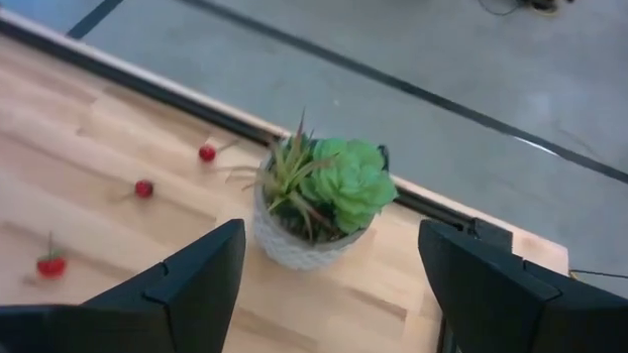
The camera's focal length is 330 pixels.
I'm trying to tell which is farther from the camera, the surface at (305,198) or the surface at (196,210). surface at (196,210)
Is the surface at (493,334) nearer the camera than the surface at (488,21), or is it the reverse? surface at (493,334)
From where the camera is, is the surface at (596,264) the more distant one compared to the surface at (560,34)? No.
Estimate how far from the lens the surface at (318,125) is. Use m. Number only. 1.59
